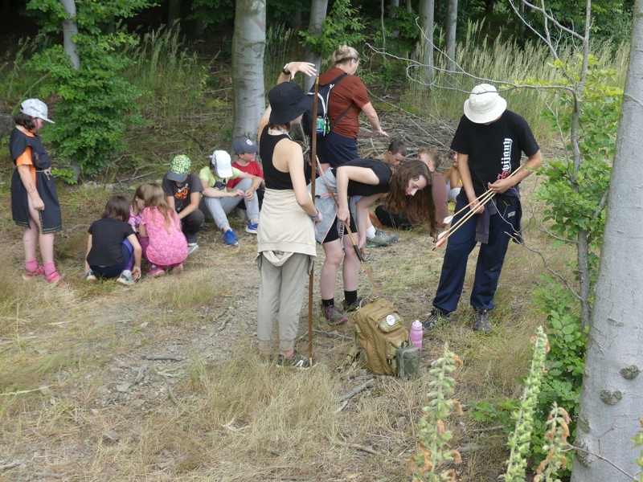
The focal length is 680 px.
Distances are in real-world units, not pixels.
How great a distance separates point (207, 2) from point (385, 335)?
945cm

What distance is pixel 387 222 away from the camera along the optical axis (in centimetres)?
756

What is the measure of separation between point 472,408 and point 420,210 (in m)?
1.58

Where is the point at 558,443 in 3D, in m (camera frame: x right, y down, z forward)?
(0.84, 0.72, 2.41)

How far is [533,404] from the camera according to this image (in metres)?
2.45

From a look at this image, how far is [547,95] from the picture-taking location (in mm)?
7871

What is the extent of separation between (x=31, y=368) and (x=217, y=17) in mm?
9256

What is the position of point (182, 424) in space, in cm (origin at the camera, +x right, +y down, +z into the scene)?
(-79, 104, 385)

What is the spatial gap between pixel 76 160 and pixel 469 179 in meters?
4.90

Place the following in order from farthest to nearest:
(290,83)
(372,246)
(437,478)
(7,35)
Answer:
(7,35) > (372,246) > (290,83) > (437,478)

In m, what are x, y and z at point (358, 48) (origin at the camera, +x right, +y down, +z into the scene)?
(0.75, -3.84, 13.51)

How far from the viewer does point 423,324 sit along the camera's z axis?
4941mm

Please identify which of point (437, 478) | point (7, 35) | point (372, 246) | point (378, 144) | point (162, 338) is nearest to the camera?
point (437, 478)

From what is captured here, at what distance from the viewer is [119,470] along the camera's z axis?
3.49m

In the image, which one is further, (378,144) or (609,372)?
(378,144)

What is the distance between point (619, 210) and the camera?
2562 millimetres

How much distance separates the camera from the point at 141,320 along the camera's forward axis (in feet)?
17.2

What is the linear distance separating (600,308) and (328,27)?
7060 mm

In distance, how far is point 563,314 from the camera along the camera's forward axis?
11.6 ft

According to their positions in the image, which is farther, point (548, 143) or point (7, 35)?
point (7, 35)

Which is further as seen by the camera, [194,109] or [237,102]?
[194,109]

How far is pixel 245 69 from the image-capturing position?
7.62 m

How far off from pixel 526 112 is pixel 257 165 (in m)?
4.49
